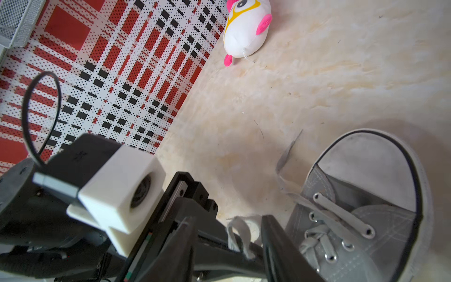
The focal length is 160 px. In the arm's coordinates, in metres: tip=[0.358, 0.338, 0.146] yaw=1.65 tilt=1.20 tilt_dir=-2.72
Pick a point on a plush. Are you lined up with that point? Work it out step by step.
Plush: pixel (246, 29)
Spot straight below the gripper: (305, 242)
Offset right in the picture ≈ 0.003 m
Offset up in the picture ≈ 0.343 m
Picture right, in the arm's axes = (cos(yaw), sin(yaw)) = (cos(1.65), sin(1.65)) = (-0.079, 0.997)
Picture up, in the arm's axes = (-sin(yaw), cos(yaw)) = (-0.997, -0.079)
Move = offset right · picture right + offset up · picture up = 0.003 · (-0.079, 0.997) + 0.343 · (-0.997, -0.079) = (-0.342, -0.024) m
Goal = tip + move = (0.358, 0.338) + (-0.342, -0.024) = (0.016, 0.314) m
Distance to move = √((-0.342)² + (-0.024)²) = 0.343 m
Lined up (within 0.02 m)? 0.343 ≥ 0.02, so no
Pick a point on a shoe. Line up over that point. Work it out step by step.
Shoe: pixel (366, 207)
Spot straight below the gripper: (305, 242)
Offset right in the picture ≈ 0.067 m
Offset up in the picture ≈ 0.018 m
Picture right, in the arm's axes = (cos(yaw), sin(yaw)) = (cos(1.65), sin(1.65)) = (-0.079, 0.997)
Picture up, in the arm's axes = (-sin(yaw), cos(yaw)) = (-0.997, -0.079)
Move = offset right · picture right + offset up · picture up = 0.067 · (-0.079, 0.997) + 0.018 · (-0.997, -0.079) = (-0.023, 0.065) m
Goal = tip + move = (0.358, 0.338) + (-0.023, 0.065) = (0.335, 0.403) m
Distance to move = √((-0.023)² + 0.065²) = 0.069 m
Lined up already (within 0.02 m)? 0.069 ≥ 0.02, so no
